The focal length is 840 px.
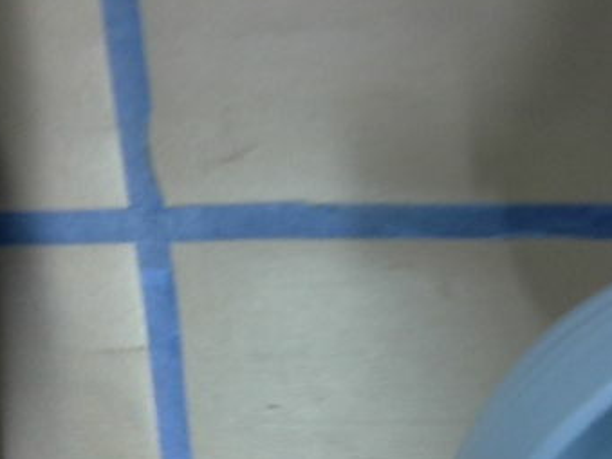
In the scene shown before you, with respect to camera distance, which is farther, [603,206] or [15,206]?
[15,206]

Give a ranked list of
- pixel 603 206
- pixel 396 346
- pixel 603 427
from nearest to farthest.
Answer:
pixel 603 427
pixel 603 206
pixel 396 346

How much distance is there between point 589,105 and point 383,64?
5.3 centimetres

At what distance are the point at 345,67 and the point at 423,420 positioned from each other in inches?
4.13

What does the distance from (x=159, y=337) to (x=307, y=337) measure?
0.044 m

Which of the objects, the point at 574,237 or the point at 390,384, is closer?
the point at 574,237

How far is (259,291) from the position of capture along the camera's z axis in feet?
0.785

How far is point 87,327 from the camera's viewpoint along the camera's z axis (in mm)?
250

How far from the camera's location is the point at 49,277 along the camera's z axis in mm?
246

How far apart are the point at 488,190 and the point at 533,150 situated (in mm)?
15

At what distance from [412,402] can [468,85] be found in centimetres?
9.3

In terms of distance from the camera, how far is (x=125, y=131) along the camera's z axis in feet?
0.752

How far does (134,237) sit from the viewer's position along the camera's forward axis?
239mm

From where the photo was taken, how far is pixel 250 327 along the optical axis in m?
0.243

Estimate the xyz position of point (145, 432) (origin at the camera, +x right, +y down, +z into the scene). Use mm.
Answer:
(-50, 63, 259)

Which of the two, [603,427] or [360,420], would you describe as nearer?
[603,427]

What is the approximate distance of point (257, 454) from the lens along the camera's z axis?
0.843 feet

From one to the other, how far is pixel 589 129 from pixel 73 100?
134mm

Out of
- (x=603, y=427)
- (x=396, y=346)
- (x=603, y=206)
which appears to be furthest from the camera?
(x=396, y=346)

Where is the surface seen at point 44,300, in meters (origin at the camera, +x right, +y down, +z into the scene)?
(-0.076, 0.021, 0.249)

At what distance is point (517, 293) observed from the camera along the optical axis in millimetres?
229

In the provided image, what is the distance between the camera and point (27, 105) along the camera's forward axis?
0.230 meters

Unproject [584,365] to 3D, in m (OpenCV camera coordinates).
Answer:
(0.042, 0.021, 0.124)
